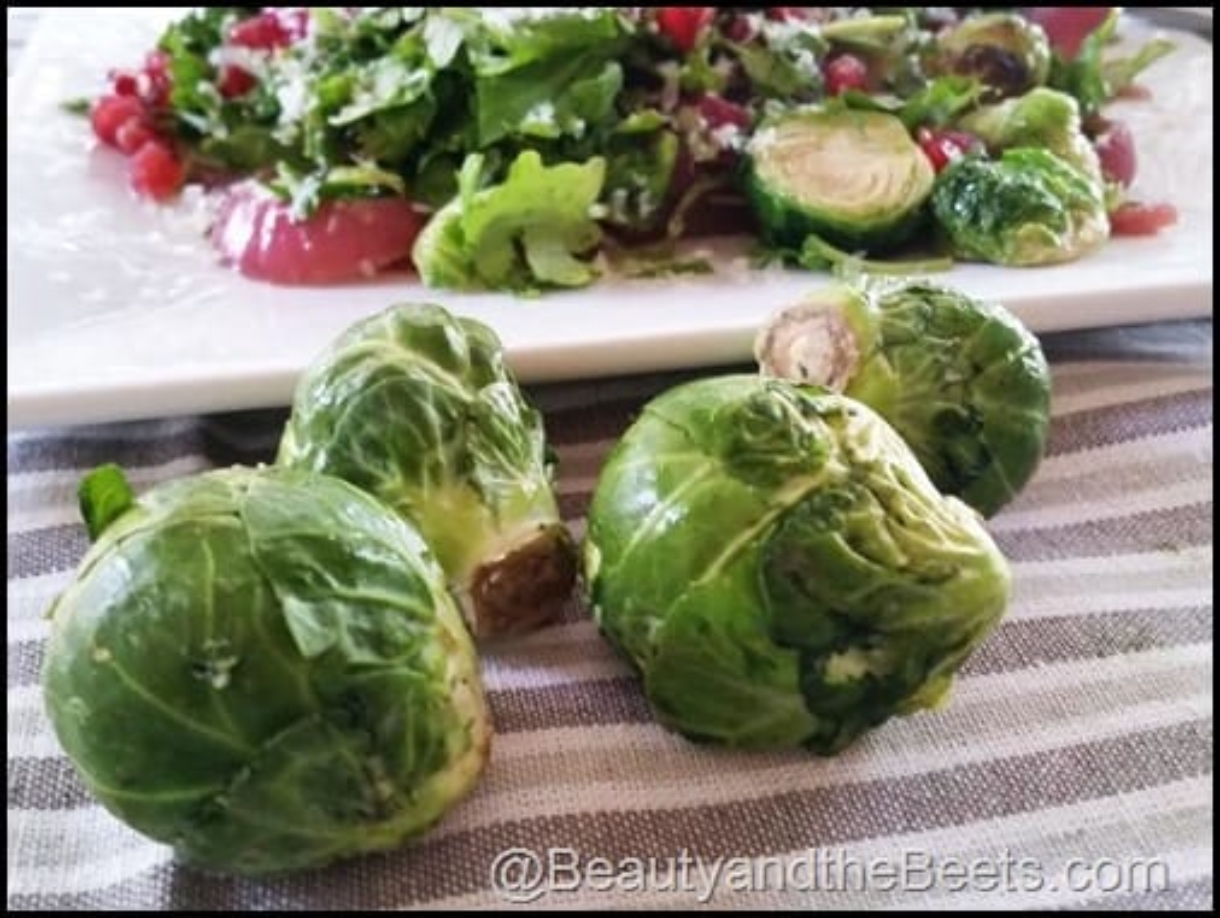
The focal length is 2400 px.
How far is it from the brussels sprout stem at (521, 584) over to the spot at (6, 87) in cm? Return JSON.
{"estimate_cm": 15.2}
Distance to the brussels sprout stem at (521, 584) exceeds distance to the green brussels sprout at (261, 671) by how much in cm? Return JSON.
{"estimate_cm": 3.6}
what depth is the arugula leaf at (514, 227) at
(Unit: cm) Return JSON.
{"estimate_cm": 30.2}
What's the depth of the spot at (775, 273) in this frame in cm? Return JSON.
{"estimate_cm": 30.5}
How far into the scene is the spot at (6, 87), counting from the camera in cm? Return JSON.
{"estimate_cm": 34.8}
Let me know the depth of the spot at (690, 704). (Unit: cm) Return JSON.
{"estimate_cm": 22.0}
